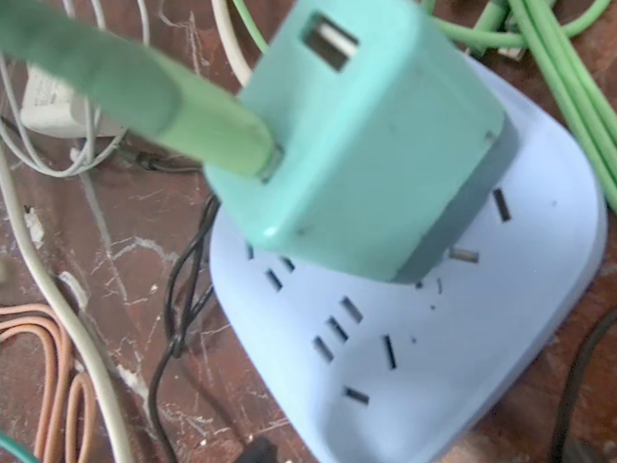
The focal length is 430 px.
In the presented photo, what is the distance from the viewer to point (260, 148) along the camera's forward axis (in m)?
0.07

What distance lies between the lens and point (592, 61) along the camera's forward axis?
104 millimetres

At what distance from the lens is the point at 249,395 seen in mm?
175

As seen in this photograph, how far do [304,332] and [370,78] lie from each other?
0.240 ft

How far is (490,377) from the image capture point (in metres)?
0.09

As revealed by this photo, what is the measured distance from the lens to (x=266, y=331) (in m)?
0.13

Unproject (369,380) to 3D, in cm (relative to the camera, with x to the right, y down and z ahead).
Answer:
(1.5, 3.3, 10.4)

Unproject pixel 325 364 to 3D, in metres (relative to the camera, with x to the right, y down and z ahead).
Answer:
(0.005, 0.031, 0.112)

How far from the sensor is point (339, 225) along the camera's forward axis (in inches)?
2.95

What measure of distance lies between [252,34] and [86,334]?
158 mm

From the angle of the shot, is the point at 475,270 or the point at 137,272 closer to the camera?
the point at 475,270

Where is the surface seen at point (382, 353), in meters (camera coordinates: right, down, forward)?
(0.018, 0.027, 0.103)

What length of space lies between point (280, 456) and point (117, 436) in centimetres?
8.3

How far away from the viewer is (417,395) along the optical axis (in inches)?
3.79

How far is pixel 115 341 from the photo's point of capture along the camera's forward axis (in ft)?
0.77

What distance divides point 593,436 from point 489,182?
0.217 ft

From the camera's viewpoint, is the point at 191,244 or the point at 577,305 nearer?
the point at 577,305

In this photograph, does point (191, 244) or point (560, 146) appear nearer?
point (560, 146)

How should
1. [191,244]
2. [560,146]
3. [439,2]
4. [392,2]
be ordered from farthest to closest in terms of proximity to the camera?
[191,244]
[439,2]
[560,146]
[392,2]

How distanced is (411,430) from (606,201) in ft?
0.24

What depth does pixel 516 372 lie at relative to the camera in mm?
88

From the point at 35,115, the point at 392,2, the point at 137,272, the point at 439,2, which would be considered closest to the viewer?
the point at 392,2

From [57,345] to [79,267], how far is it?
3.8 centimetres
